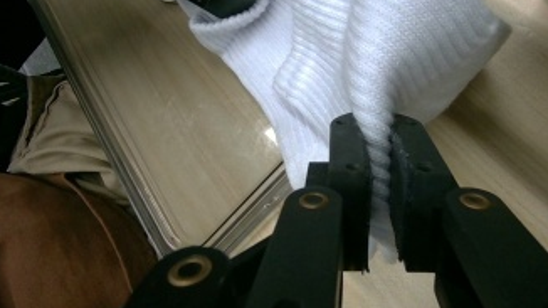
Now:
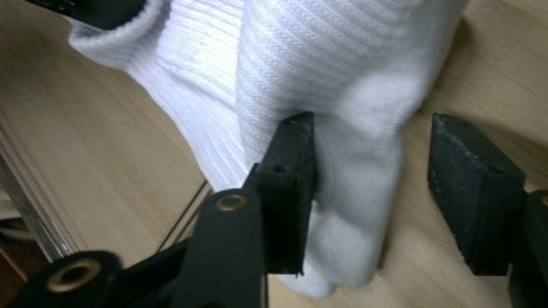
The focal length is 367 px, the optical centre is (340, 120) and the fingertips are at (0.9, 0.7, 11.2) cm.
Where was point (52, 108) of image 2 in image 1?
[147, 84]
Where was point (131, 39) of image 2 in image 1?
[233, 30]
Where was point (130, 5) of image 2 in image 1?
[242, 3]
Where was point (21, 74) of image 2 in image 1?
[122, 52]
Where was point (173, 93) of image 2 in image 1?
[262, 81]
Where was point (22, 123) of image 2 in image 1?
[119, 93]
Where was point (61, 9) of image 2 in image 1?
[199, 1]
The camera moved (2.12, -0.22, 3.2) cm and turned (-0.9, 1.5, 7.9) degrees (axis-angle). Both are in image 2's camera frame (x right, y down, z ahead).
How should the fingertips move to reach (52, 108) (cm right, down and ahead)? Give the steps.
Match in image 1: (147, 84)
Lens distortion: small
With the camera's turn undone = (147, 84) rotated by (0.9, -1.5, -7.9) degrees = (131, 106)
Parallax in x = 131 - 52 = 79 px
Pixels from centre = 131 - 340 = -209 px
Depth = (focal length × move right - pixels from centre × move ahead) / parallax = (367 × 2.12 - (-209) × 3.2) / 79 = (778.04 - (-668.8)) / 79 = 1446.84 / 79 = 18.3 cm
Right of the camera ≈ -14.5 cm
Down from the camera ≈ -0.6 cm
From the fingertips = (right, down, depth) - fingertips = (-14.5, -0.6, 18.3) - (0.9, 0.7, 11.2) = (-15.4, -1.3, 7.1) cm
Between the fingers? no
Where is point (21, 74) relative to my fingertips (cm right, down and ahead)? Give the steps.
Match in image 1: (122, 52)
Lens distortion: small
With the camera's turn undone = (122, 52) rotated by (0.9, -1.5, -7.9) degrees = (100, 77)
Parallax in x = 100 - 21 = 79 px
Pixels from centre = 100 - 340 = -240 px
Depth = (focal length × move right - pixels from centre × move ahead) / parallax = (367 × 2.12 - (-240) × 3.2) / 79 = (778.04 - (-768)) / 79 = 1546.04 / 79 = 19.6 cm
Right of the camera ≈ -17.3 cm
Down from the camera ≈ -2.5 cm
From the fingertips = (right, down, depth) - fingertips = (-17.3, -2.5, 19.6) - (0.9, 0.7, 11.2) = (-18.2, -3.2, 8.4) cm
Between the fingers? no
